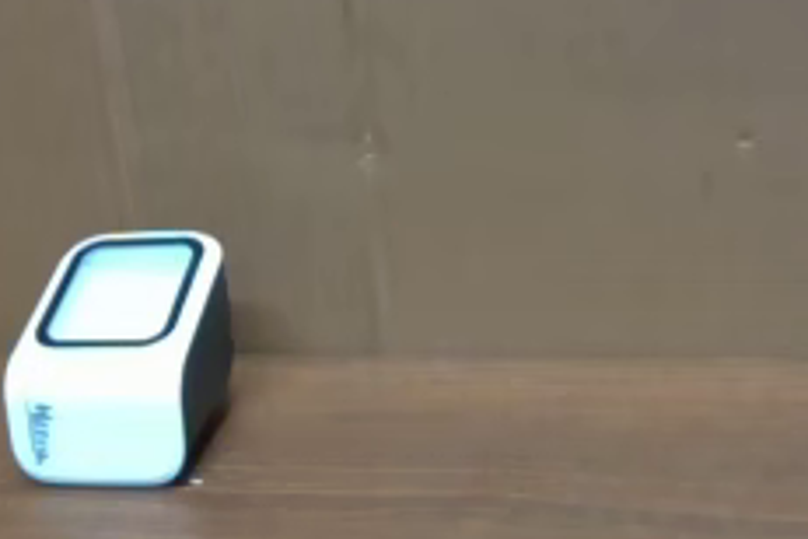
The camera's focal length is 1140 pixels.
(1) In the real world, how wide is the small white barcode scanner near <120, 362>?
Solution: 0.107 meters
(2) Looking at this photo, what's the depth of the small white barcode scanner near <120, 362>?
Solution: 0.522 meters
